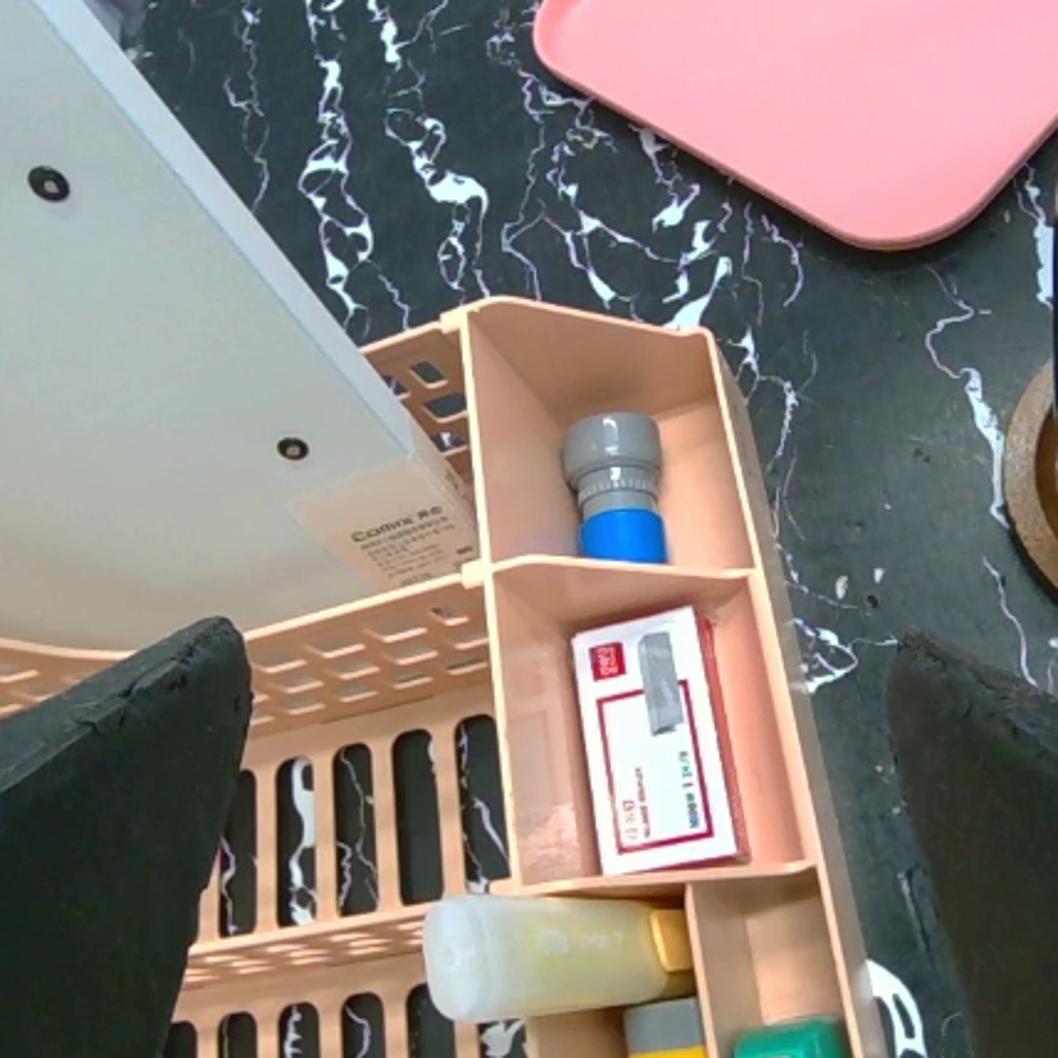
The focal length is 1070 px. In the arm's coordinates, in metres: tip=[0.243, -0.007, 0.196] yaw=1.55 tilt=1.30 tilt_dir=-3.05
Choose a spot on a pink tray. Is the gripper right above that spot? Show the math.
Pink tray: at (859, 55)
Where the gripper would land: (781, 801)
Gap right in the picture ~ 0.044 m
Gap up in the picture ~ 0.271 m
Picture right, in the arm's axes = (cos(yaw), sin(yaw)) = (cos(1.55), sin(1.55)) = (0.021, 1.000)
Picture up, in the arm's axes = (-sin(yaw), cos(yaw)) = (-1.000, 0.021)
Move = gap right * picture right + gap up * picture up = 0.044 * (0.021, 1.000) + 0.271 * (-1.000, 0.021) = (-0.270, 0.050) m
Target = tip + move = (0.243, -0.007) + (-0.270, 0.050) = (-0.027, 0.043) m
Distance to move = sqrt((-0.270)**2 + 0.050**2) = 0.275 m
Lined up (within 0.02 m)? 0.275 >= 0.02, so no
